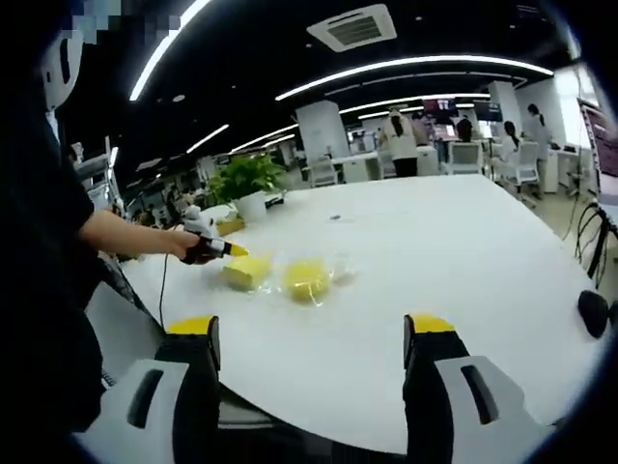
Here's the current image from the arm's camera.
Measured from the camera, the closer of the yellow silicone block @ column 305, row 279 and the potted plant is the yellow silicone block.
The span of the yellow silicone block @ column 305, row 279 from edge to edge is 8.1 centimeters.
